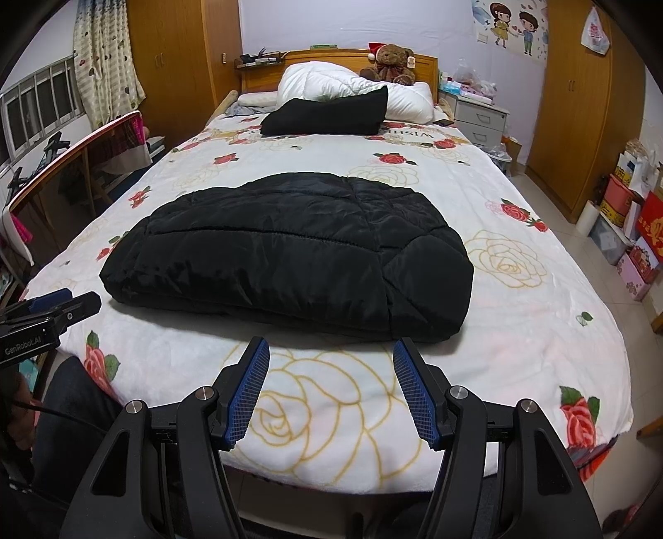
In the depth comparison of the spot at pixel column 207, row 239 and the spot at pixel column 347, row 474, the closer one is the spot at pixel column 347, row 474.
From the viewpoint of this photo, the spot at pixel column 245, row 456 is 17 cm away.
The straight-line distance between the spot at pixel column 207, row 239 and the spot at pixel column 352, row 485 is 26 cm.
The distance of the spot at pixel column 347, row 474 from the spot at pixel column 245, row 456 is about 9 cm.
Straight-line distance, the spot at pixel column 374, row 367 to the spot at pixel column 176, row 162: 110 cm.
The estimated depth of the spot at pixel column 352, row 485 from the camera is 15 cm.
